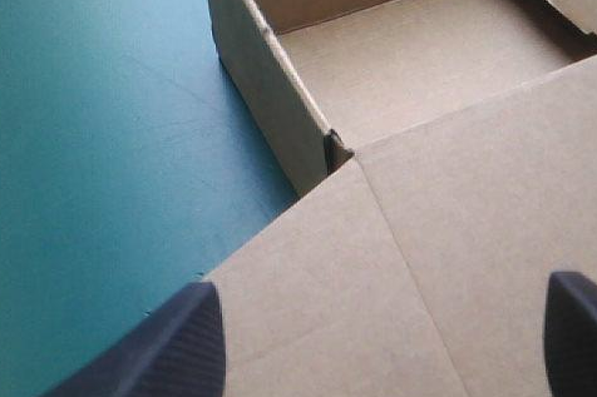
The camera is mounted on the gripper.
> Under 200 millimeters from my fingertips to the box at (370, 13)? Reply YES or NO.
NO
